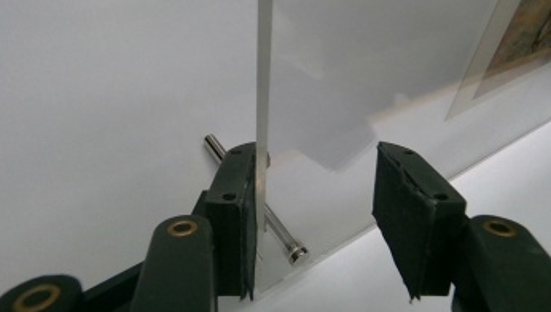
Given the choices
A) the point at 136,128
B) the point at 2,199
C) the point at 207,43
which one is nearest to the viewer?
the point at 2,199

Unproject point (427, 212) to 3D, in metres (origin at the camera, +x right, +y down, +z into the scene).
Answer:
(0.033, 0.012, 0.074)

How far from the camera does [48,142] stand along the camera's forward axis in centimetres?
14.2

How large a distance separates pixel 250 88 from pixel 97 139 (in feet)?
0.250

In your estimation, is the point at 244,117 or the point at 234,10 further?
the point at 234,10

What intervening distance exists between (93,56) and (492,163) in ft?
0.717

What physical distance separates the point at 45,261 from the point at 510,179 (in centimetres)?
21.8

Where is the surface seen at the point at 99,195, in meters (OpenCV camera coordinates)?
(-0.068, 0.015, 0.135)

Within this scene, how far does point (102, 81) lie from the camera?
0.538 feet

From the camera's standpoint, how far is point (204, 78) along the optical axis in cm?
17.8

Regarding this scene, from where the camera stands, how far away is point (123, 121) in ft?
0.507

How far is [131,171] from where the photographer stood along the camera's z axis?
14.3cm

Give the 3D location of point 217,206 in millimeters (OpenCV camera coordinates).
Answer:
(-12, 11, 74)

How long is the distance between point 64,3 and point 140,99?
78mm

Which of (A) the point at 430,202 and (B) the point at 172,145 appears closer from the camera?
(A) the point at 430,202

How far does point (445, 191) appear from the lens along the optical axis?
0.076 m

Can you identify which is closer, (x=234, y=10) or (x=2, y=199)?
(x=2, y=199)

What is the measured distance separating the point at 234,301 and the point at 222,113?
8.5 cm

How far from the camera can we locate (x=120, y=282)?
0.068 m

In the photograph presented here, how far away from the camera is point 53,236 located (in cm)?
12.4

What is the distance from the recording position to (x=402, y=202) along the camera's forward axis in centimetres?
8.5

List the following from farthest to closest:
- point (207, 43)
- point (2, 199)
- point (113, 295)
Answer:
point (207, 43), point (2, 199), point (113, 295)
